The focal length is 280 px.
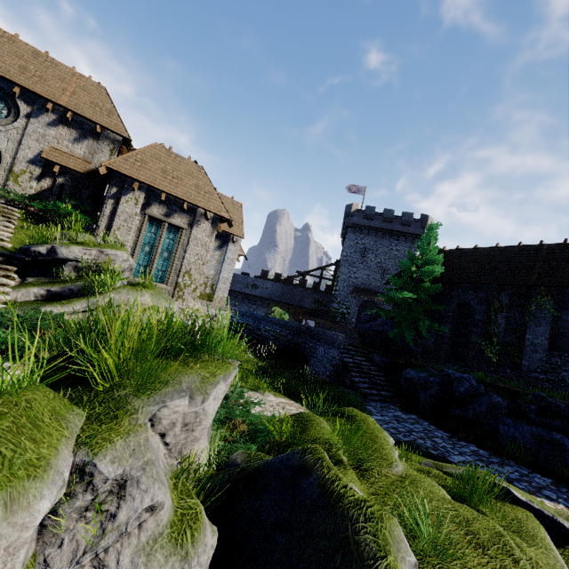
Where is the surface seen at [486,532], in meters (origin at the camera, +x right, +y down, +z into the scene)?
(2.53, 3.11, 3.56)

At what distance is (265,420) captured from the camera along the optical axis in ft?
19.2

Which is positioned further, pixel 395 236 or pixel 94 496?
pixel 395 236

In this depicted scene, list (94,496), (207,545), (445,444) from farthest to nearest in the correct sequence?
(445,444)
(207,545)
(94,496)

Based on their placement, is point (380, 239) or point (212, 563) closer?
point (212, 563)

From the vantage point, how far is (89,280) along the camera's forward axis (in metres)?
9.00

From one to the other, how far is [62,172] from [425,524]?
20633 millimetres

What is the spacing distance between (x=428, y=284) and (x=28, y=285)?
65.8 feet

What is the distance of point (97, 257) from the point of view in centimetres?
1000

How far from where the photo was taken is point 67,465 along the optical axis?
1.89m

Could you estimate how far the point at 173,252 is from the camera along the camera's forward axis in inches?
648

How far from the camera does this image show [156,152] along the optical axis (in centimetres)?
1664

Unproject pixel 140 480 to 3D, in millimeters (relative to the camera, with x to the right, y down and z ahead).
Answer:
(-1106, 1510, 2191)

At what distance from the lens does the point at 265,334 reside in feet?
61.0

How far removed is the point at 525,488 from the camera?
717cm

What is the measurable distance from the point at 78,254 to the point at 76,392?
846 cm

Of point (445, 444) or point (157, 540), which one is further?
point (445, 444)

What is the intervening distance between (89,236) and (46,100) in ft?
33.7

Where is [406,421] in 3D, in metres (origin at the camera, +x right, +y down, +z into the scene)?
(4.64, 5.22, 10.80)

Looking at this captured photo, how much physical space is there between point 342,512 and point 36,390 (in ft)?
8.60

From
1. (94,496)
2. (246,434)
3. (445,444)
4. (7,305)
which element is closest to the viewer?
(94,496)

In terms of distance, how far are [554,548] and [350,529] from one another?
4.67 meters

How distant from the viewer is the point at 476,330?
1848 centimetres
